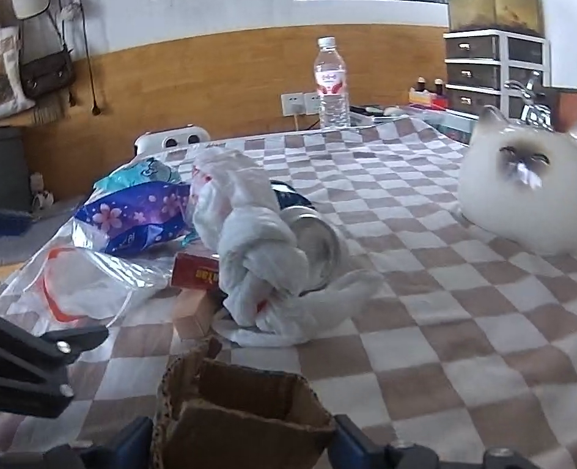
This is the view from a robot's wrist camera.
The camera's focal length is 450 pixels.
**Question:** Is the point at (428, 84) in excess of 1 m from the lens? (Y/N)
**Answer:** Y

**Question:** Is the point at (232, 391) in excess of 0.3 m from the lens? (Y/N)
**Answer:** N

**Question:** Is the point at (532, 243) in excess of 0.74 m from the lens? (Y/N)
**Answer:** N

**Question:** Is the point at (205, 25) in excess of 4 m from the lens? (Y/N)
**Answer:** N

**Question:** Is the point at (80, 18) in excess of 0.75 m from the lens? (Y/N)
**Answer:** Y

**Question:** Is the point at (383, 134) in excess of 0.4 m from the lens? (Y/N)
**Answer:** Y

